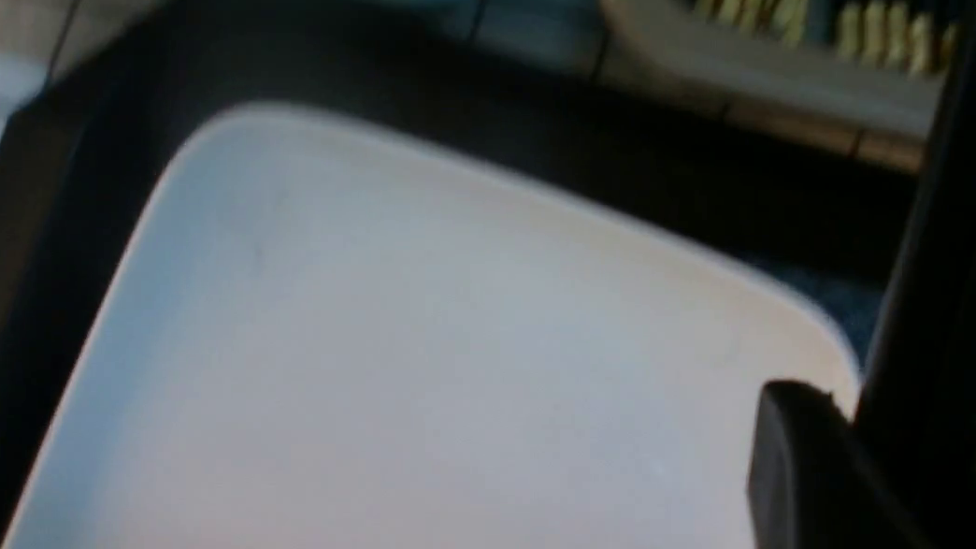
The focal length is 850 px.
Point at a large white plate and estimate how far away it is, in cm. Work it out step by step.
Location: (415, 358)
Endpoints: (94, 326), (835, 326)
Size in pixels = 835 - 94 = 741 px
True size: about 23.8 cm
Depth = focal length * true size / size in pixels = 850 * 23.8 / 741 = 27.3 cm
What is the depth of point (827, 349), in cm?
27.4
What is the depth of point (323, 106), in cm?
29.5
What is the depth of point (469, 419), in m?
0.28
